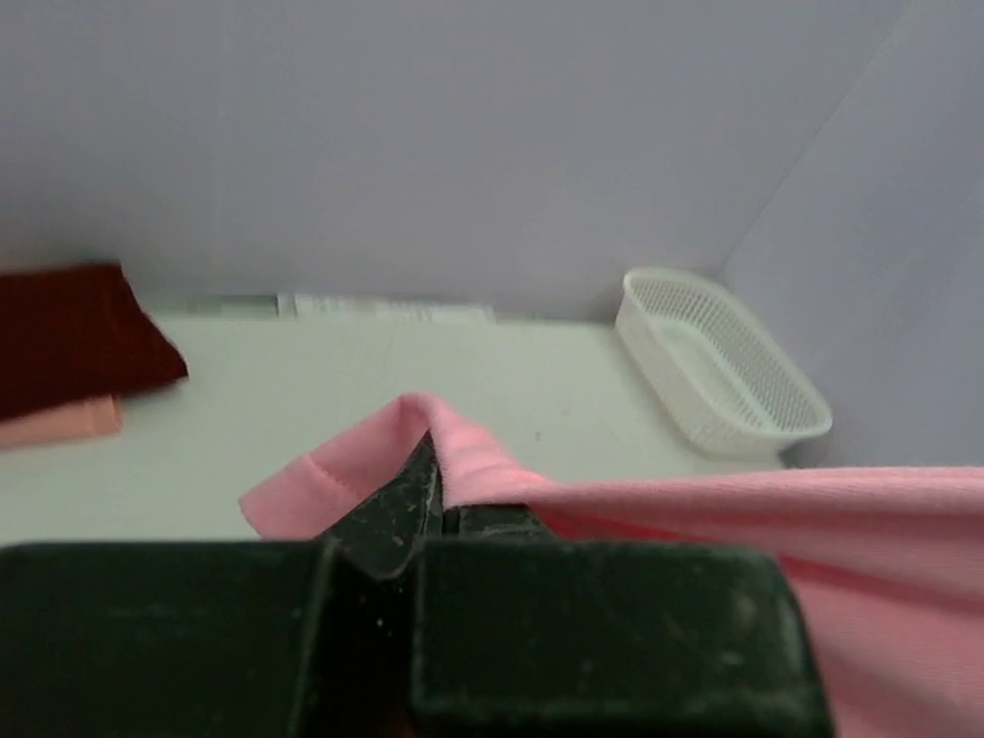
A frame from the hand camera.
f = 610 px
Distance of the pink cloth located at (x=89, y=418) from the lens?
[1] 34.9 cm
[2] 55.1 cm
[2]
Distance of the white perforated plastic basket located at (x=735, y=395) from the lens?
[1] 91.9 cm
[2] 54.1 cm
[1]
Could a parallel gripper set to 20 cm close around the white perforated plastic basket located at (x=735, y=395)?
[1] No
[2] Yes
[1]
